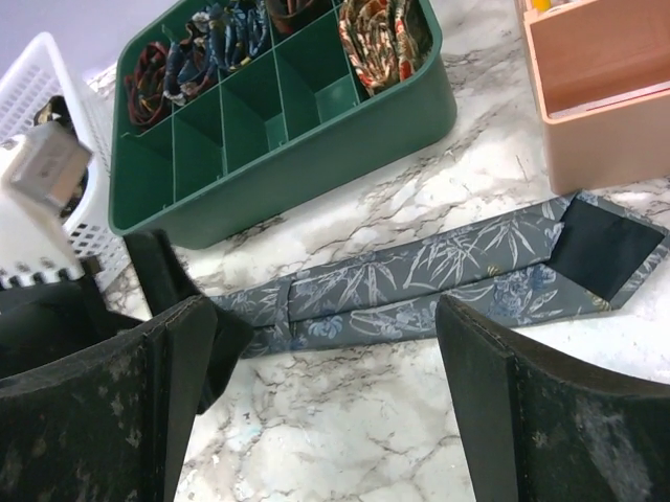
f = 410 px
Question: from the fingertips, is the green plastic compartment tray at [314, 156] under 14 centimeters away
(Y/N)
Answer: N

